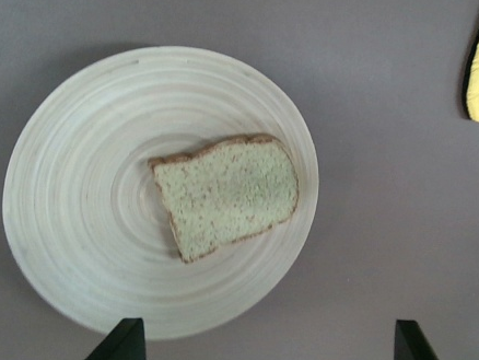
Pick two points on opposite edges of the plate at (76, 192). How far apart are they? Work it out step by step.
Physical size ≈ 30.2 cm
Edges: (8, 170), (314, 214)
Apparent size = √((314 − 8)² + (214 − 170)²) = 309 px
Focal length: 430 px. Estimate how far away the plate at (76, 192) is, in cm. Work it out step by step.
Distance = focal length × physical size ÷ apparent size = 430 × 30.2 ÷ 309 = 42.0 cm
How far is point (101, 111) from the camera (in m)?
0.372
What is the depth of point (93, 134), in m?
0.379
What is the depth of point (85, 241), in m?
0.406
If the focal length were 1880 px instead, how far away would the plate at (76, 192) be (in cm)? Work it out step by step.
Distance = focal length × physical size ÷ apparent size = 1880 × 30.2 ÷ 309 = 183.7 cm
